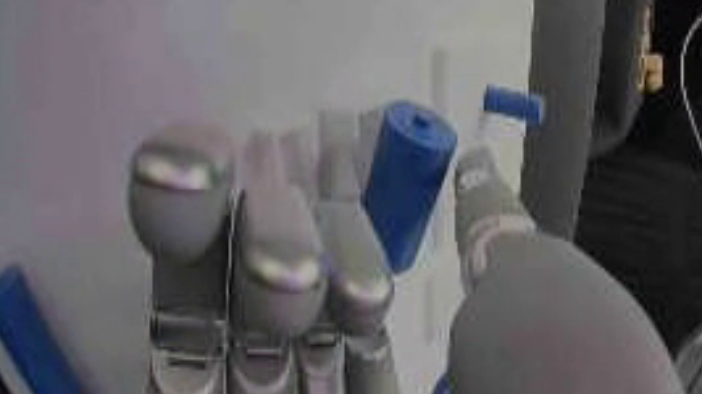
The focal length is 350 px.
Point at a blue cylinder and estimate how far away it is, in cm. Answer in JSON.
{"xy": [406, 179], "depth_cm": 14.7}
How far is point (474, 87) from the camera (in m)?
0.235
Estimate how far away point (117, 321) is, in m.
0.098
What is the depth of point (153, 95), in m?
0.093
